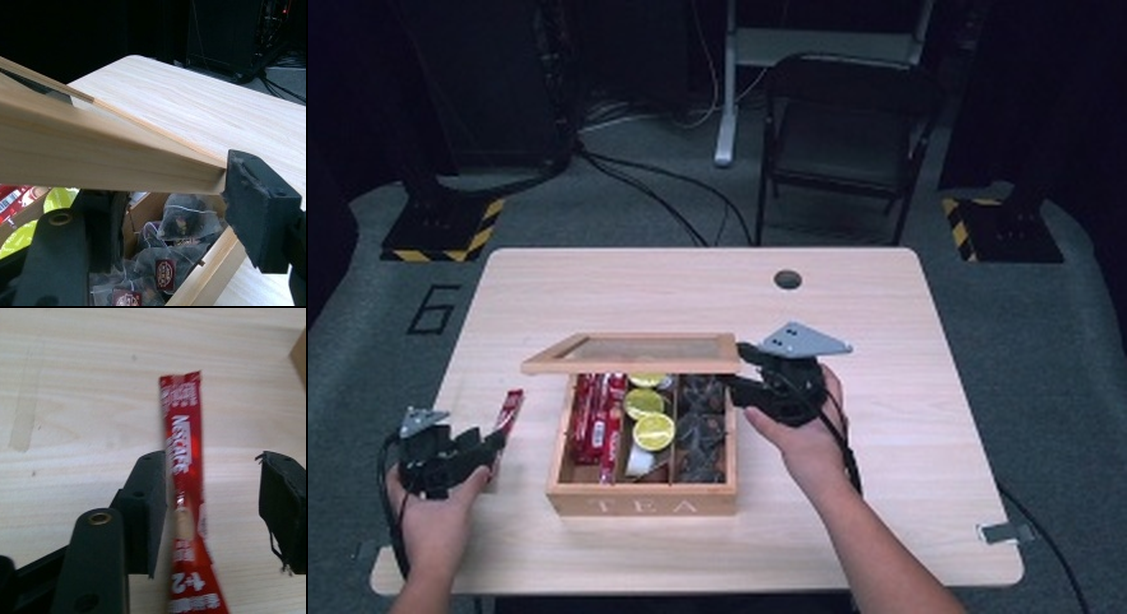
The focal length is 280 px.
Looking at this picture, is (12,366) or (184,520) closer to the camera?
(184,520)

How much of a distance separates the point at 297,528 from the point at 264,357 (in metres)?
0.176

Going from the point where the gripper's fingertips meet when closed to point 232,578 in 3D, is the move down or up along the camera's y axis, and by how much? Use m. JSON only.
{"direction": "down", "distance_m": 0.046}

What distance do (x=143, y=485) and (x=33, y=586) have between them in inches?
1.39

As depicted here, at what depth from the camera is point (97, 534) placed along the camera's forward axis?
6.6 cm

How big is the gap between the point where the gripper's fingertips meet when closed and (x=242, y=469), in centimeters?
4.7

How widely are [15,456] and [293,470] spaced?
125mm

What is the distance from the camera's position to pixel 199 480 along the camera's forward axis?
0.423ft

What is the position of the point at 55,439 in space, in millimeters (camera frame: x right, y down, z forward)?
(-49, -11, 150)

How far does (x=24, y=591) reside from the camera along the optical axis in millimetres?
65

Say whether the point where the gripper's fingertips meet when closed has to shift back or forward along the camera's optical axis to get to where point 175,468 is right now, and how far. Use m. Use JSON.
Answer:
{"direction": "forward", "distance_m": 0.018}

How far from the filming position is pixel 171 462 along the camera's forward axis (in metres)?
0.137

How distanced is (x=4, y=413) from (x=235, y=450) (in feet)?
0.413

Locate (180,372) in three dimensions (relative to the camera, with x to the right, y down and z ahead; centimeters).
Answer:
(1.9, -6.0, 18.6)

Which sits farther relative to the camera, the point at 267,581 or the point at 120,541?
the point at 267,581

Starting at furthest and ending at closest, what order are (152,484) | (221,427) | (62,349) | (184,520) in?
(62,349), (221,427), (184,520), (152,484)

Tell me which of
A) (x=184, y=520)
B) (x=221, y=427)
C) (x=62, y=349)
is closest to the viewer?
(x=184, y=520)

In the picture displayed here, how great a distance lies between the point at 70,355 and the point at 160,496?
134mm

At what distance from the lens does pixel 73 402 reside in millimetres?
164

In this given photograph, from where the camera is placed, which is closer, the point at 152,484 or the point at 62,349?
the point at 152,484

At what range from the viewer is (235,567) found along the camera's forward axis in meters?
0.123

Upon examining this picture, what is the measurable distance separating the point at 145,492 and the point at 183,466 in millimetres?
55

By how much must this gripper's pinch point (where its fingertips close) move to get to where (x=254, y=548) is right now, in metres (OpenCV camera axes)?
(0.024, 0.035, 0.017)

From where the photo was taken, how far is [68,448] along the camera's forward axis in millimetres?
148

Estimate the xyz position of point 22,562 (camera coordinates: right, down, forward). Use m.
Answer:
(-0.052, 0.041, 0.119)

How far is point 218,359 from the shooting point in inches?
7.80

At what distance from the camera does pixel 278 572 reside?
0.123 metres
